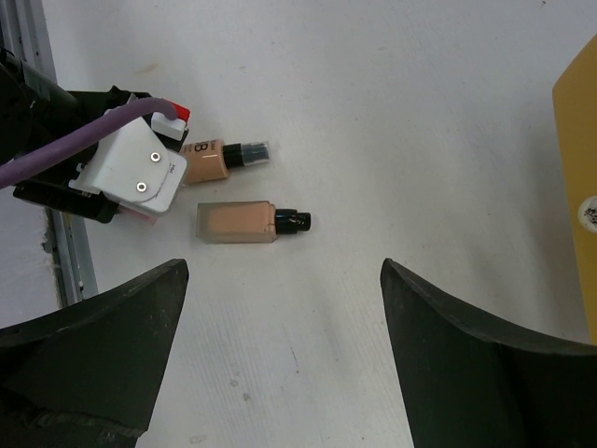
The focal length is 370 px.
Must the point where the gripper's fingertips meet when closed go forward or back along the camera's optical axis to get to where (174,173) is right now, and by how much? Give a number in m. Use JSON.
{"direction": "forward", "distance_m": 0.074}

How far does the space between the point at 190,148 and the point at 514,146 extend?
12.05 inches

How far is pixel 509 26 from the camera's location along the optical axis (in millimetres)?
382

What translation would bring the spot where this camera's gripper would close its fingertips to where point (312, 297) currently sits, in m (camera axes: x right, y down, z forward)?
(0.019, 0.043, 0.175)

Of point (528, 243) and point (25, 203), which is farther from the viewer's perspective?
point (25, 203)

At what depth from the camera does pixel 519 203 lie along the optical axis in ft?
1.088

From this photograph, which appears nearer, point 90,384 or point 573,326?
point 90,384

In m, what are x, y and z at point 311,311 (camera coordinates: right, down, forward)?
(0.011, 0.072, 0.322)

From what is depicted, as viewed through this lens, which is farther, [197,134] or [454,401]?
[197,134]

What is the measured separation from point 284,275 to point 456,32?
12.39 inches

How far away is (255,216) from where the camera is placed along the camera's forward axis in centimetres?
31.6

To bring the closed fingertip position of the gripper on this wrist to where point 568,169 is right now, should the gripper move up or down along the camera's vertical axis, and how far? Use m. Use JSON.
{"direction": "up", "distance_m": 0.054}

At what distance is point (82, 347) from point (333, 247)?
0.268 metres

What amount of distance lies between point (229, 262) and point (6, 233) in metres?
0.231

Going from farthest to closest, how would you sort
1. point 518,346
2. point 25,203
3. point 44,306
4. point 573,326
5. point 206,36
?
point 206,36 → point 25,203 → point 44,306 → point 573,326 → point 518,346

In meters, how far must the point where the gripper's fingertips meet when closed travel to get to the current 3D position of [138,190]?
0.114

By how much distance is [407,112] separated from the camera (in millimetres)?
365

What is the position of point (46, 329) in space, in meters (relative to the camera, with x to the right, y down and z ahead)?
(-0.055, 0.022, 0.079)

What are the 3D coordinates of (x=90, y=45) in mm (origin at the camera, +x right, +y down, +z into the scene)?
(-242, -214, 420)

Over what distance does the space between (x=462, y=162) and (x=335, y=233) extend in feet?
0.458

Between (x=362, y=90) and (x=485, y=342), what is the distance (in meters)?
0.348

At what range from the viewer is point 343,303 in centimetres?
32.1

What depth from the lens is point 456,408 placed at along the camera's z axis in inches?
3.21

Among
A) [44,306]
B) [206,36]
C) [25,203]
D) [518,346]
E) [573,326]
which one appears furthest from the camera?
[206,36]

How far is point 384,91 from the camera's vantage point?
1.225 ft

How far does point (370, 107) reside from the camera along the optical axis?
37.0 cm

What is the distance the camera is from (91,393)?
83 mm
